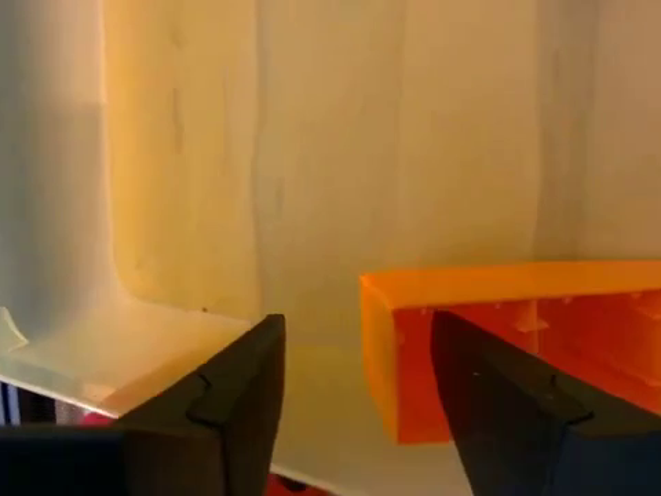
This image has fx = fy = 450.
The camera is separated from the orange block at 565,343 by 0.104 metres.
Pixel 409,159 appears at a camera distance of 0.151 metres.
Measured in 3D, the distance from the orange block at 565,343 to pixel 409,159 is 0.076 metres.
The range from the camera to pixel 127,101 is 0.195 metres.
